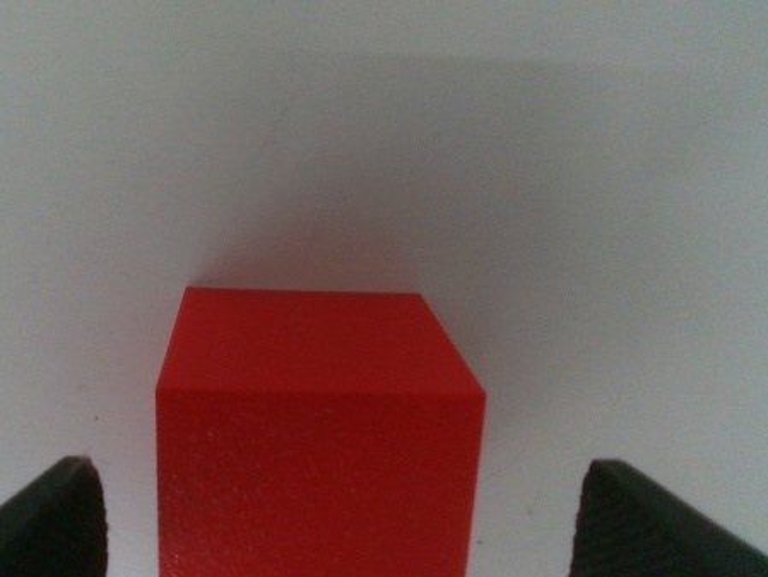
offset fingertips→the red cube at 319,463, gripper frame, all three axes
Left: 0.003 meters / up: 0.012 meters / back: 0.003 meters
